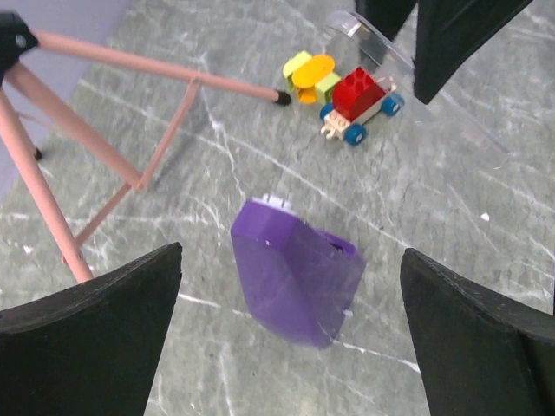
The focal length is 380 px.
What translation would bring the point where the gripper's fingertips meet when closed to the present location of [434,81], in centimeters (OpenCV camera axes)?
(7.9, -8.6, 4.6)

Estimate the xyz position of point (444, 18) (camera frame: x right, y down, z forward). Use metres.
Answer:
(0.080, -0.091, 0.173)

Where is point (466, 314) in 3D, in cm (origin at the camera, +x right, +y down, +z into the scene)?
(4.5, 2.5, 8.5)

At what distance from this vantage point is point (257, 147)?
0.50m

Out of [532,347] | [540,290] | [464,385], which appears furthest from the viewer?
[540,290]

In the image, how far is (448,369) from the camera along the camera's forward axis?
0.10 metres

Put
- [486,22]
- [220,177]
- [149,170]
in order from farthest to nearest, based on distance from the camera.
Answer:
[220,177]
[149,170]
[486,22]

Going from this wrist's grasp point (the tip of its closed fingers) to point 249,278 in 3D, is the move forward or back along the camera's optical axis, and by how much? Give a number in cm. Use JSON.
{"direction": "forward", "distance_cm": 13.4}

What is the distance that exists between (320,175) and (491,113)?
0.750ft

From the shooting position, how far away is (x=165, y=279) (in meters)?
0.14

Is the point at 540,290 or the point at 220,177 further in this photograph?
the point at 220,177

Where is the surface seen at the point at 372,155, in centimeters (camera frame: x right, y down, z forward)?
(11.9, -6.5, 46.0)

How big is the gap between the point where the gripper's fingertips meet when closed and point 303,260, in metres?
0.11

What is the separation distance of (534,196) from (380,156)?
0.18 meters

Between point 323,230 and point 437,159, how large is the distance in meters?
0.16

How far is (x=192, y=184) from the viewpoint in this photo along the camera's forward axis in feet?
1.64

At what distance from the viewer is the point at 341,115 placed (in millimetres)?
460

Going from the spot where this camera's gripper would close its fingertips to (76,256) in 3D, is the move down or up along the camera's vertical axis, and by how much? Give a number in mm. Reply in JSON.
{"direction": "down", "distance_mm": 23}

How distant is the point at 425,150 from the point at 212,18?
0.42 meters

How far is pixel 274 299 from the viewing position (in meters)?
0.29

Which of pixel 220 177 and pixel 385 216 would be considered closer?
pixel 385 216

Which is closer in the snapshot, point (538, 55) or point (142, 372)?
point (142, 372)

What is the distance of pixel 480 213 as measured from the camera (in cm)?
40.0

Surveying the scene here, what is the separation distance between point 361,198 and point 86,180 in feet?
1.25

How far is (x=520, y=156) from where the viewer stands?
1.367 ft

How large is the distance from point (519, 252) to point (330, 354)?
8.83 inches

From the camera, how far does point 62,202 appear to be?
1.750 feet
